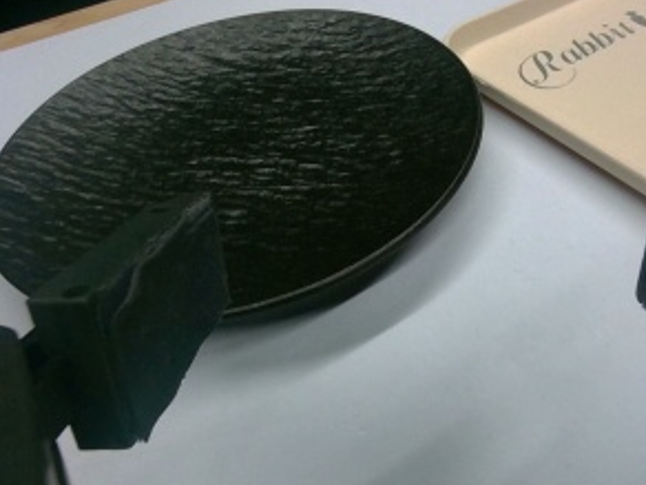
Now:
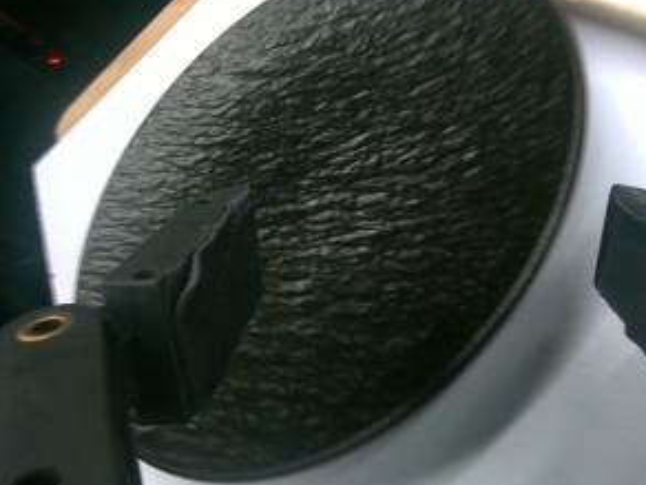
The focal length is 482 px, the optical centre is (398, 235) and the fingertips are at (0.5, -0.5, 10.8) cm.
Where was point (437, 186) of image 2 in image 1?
[366, 167]
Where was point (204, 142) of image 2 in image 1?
[161, 97]
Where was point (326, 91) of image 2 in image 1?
[286, 92]
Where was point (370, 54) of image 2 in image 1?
[329, 77]
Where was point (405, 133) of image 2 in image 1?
[347, 132]
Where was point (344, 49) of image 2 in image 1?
[308, 68]
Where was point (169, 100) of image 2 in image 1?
[135, 55]
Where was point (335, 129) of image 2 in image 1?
[288, 117]
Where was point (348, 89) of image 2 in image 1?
[305, 95]
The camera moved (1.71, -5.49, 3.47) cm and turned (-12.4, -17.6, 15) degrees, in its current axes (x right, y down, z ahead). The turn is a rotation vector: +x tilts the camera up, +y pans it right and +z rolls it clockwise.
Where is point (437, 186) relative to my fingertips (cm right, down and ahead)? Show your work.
In image 1: (366, 167)
Lens distortion: small
Without the rotation = (366, 167) rotated by (12.4, 17.6, -15) degrees = (485, 44)
Disparity in y = 44 - 186 = -142 px
Pixels from centre = 44 - 235 = -191 px
Depth = (focal length * move down - pixels from centre * move ahead) / disparity = (482 * (-5.49) - (-191) * 3.47) / (-142) = (-2646.18 - (-662.77)) / (-142) = -1983.41 / (-142) = 14.0 cm
Right of the camera = (x - centre x) * depth / focal length = (437 - 398) * 14.0 / 482 = 1.1 cm
Down from the camera = (y - centre y) * depth / focal length = (186 - 235) * 14.0 / 482 = -1.4 cm
Offset = (right, down, depth) - fingertips = (1.1, -1.4, 14.0) - (0.5, -0.5, 10.8) = (0.6, -0.9, 3.2) cm
If I closed now, would that point be between the fingertips? no
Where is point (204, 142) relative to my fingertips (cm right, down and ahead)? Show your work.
In image 1: (161, 97)
Lens distortion: small
Without the rotation = (161, 97) rotated by (12.4, 17.6, -15) degrees = (275, 45)
Disparity in y = 45 - 142 = -97 px
Pixels from centre = 45 - 235 = -190 px
Depth = (focal length * move down - pixels from centre * move ahead) / disparity = (482 * (-5.49) - (-190) * 3.47) / (-97) = (-2646.18 - (-659.3)) / (-97) = -1986.88 / (-97) = 20.5 cm
Right of the camera = (x - centre x) * depth / focal length = (204 - 398) * 20.5 / 482 = -8.3 cm
Down from the camera = (y - centre y) * depth / focal length = (142 - 235) * 20.5 / 482 = -4.0 cm
Offset = (right, down, depth) - fingertips = (-8.3, -4.0, 20.5) - (0.5, -0.5, 10.8) = (-8.8, -3.5, 9.7) cm
If I closed now, would that point be between the fingertips? no
